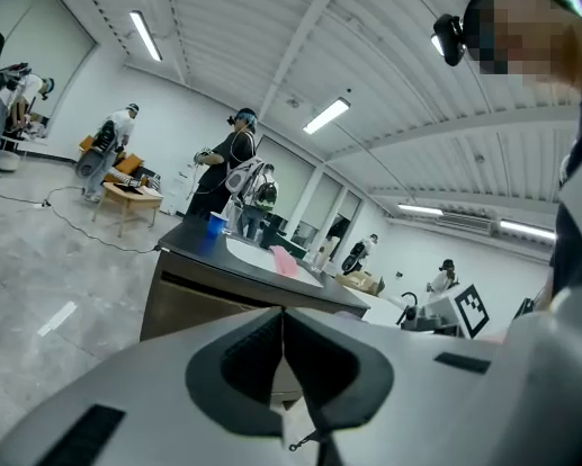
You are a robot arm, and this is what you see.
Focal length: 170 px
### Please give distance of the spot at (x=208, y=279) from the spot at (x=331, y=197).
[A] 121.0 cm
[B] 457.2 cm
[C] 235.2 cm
[B] 457.2 cm

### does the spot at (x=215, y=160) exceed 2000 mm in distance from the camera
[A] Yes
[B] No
[B] No

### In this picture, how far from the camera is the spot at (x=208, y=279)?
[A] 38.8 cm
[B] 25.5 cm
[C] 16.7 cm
[A] 38.8 cm

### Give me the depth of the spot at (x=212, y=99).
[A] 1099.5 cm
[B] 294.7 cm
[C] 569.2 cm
[B] 294.7 cm

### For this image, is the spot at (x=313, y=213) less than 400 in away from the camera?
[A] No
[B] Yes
[B] Yes

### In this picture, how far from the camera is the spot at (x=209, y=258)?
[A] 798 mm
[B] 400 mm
[B] 400 mm

